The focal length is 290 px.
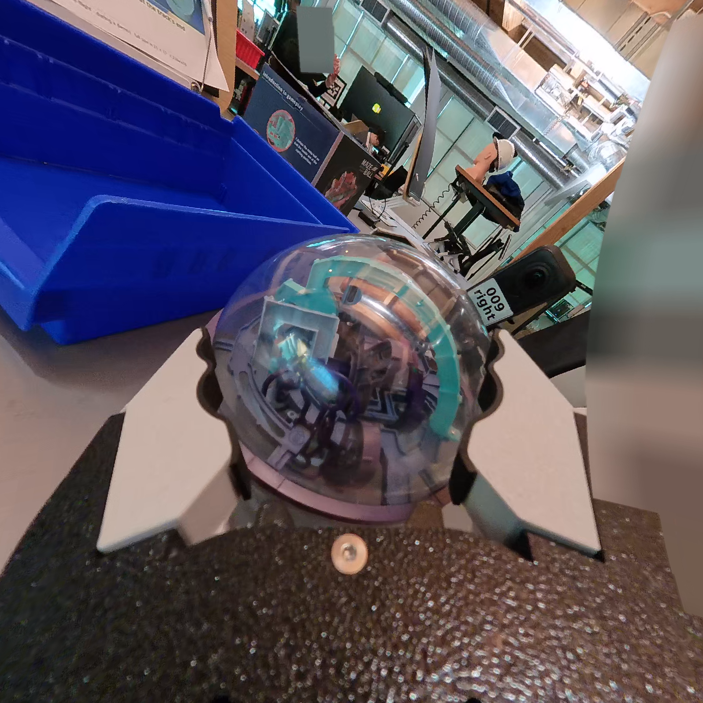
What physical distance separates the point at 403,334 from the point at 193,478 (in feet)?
0.300

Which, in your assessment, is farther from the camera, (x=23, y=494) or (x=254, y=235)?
(x=254, y=235)

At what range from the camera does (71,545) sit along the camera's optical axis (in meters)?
0.054

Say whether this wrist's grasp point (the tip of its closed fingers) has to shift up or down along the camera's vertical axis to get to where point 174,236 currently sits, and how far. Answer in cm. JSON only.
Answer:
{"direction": "up", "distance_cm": 4.5}

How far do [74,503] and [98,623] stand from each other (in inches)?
1.03

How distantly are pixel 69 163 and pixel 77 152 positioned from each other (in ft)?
0.042

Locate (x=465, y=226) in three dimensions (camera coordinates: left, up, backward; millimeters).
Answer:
(-1072, 1182, -2781)

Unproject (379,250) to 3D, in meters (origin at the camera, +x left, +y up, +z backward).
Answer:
(-0.013, 0.049, -0.143)

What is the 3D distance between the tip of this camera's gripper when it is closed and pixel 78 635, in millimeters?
129

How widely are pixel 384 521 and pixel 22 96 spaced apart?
37.5cm

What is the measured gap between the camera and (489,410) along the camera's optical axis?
8.6 cm

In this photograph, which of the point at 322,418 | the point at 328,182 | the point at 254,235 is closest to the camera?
the point at 322,418

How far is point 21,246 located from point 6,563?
0.429ft

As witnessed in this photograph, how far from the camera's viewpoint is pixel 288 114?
44.5 centimetres

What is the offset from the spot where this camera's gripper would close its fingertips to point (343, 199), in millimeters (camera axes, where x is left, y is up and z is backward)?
(14, 276, -408)

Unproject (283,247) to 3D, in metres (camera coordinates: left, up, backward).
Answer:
(0.058, 0.089, -0.253)

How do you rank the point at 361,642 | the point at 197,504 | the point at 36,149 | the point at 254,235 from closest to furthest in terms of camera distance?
the point at 361,642 → the point at 197,504 → the point at 254,235 → the point at 36,149

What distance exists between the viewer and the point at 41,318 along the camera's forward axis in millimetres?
139

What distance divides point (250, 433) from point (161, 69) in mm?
366

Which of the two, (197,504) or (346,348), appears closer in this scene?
(197,504)

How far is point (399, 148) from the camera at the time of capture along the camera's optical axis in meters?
3.876

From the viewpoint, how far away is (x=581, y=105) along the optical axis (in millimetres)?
4134

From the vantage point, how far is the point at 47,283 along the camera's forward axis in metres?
0.126

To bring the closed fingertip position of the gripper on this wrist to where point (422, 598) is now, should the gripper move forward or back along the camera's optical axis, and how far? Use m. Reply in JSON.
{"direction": "back", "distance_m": 0.108}

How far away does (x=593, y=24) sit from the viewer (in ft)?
8.007

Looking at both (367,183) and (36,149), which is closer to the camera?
(36,149)

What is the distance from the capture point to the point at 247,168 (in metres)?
0.375
